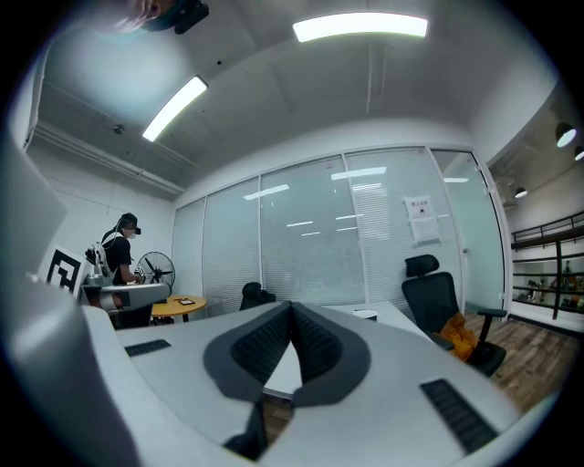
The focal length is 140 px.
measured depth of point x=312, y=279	1.33 meters.
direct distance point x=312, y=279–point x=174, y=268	2.56 meters.
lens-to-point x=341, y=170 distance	1.43 meters.
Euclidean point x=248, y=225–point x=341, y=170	1.29 meters.
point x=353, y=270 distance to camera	1.22 meters.
